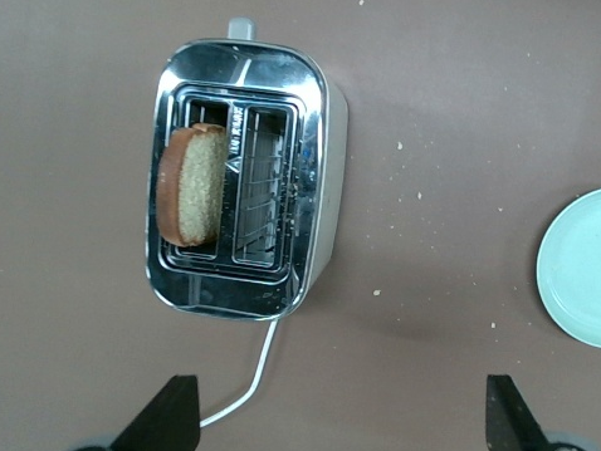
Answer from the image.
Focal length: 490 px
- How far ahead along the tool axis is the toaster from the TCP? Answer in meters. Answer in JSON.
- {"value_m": 0.270}
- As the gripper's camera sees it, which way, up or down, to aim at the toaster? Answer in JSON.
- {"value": "up"}
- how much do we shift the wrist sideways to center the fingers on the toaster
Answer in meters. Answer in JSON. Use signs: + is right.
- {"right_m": -0.034}
